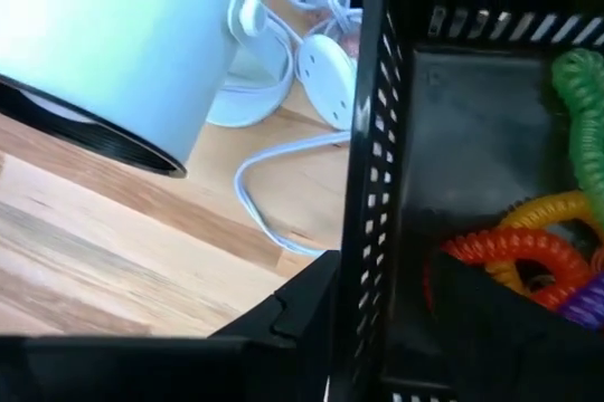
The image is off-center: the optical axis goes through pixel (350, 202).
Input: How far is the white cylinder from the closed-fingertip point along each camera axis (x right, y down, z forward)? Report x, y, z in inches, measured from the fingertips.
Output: [-4.1, -3.0, 1.5]
